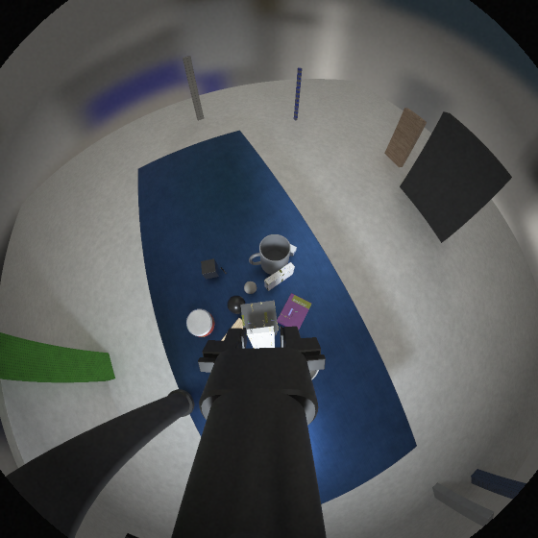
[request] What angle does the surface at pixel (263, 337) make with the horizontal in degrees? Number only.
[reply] 78
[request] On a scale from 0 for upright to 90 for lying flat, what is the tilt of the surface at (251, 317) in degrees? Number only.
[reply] 90
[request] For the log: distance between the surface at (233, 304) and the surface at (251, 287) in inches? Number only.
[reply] 3.0
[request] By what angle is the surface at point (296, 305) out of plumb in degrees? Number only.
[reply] 90
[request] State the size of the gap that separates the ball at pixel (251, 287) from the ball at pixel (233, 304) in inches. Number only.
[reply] 0.9
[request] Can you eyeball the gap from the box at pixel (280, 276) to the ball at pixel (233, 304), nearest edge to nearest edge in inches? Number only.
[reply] 3.1
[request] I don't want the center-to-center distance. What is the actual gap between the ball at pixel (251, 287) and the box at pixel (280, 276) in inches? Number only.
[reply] 1.0
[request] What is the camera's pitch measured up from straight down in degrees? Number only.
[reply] 22
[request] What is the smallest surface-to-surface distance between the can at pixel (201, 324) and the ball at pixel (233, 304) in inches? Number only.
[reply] 2.2
